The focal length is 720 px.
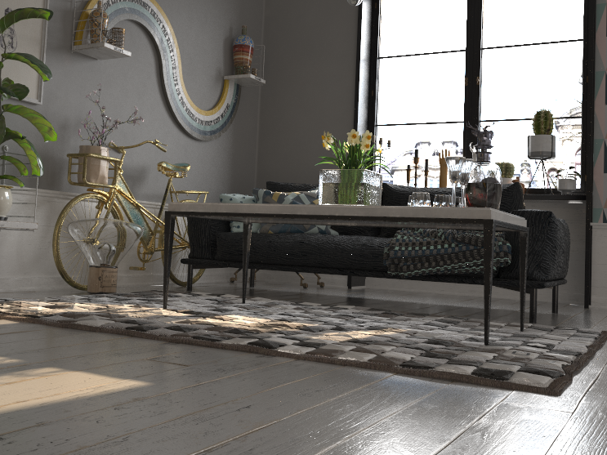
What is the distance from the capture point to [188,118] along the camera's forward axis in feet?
17.9

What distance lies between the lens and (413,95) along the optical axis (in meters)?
38.2

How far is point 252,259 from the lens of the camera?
14.7 feet

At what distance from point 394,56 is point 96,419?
529 cm

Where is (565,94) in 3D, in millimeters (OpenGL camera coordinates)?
(12426, 6344, -34909)

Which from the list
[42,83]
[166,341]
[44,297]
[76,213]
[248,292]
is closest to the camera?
[166,341]

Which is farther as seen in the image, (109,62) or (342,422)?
(109,62)

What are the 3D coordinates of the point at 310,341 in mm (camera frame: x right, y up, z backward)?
(23, -380, -2451)

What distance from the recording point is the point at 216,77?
5.86 meters

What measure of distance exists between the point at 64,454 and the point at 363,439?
0.52m

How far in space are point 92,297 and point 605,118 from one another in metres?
3.75

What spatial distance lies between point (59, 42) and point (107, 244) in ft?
4.36

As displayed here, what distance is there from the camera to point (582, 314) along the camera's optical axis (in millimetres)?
4528

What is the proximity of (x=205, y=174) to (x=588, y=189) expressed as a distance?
2.85 m

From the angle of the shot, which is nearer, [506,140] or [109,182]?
[109,182]

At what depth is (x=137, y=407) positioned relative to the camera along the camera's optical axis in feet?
4.81

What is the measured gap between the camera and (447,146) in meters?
37.3

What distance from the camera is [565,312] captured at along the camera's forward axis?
4.66 metres

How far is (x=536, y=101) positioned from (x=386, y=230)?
1305 inches

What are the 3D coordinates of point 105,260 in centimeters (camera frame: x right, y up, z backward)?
(-112, -19, -405)

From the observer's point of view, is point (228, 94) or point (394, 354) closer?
point (394, 354)

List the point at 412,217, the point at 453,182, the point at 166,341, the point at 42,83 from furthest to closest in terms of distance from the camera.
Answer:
the point at 42,83, the point at 453,182, the point at 412,217, the point at 166,341

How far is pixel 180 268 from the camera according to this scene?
5510 millimetres
